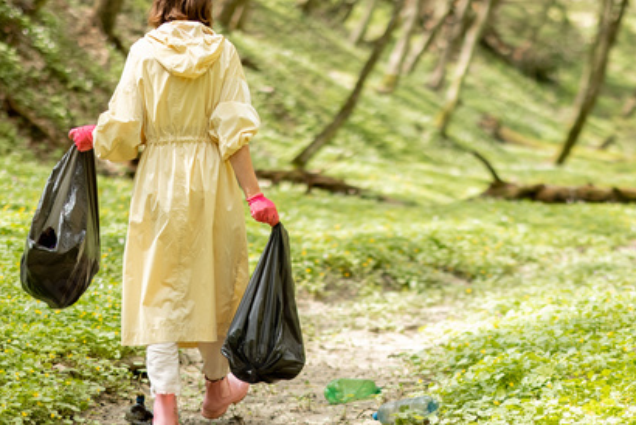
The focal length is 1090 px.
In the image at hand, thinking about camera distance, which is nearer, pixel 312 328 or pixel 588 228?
pixel 312 328

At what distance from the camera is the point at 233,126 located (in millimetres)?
5686

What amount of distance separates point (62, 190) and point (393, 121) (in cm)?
1735

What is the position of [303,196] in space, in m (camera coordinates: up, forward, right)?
(0.20, 14.40, -0.18)

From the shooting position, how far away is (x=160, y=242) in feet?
18.9

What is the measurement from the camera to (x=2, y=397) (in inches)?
219

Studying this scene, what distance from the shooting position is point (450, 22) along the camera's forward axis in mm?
33362

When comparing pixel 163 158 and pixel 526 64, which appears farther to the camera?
pixel 526 64

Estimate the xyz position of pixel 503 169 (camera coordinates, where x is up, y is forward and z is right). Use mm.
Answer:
(827, 21133, 3614)

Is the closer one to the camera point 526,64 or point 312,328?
point 312,328

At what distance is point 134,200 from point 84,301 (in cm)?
218

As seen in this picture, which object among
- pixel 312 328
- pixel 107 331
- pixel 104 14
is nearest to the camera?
pixel 107 331

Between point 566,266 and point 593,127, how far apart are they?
2341cm

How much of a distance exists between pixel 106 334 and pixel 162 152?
1777 mm

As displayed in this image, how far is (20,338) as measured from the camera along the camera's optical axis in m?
6.51

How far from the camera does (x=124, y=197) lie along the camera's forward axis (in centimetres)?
1189

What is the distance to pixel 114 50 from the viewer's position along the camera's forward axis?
17435 millimetres

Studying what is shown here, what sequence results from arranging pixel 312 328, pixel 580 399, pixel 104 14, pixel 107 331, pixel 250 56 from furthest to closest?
1. pixel 250 56
2. pixel 104 14
3. pixel 312 328
4. pixel 107 331
5. pixel 580 399

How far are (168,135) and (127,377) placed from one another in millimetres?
1692

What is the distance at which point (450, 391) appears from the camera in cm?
613

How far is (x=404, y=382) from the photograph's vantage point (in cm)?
689

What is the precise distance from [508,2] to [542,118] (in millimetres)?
8960

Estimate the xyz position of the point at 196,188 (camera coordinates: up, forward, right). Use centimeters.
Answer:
(12, 577, -62)
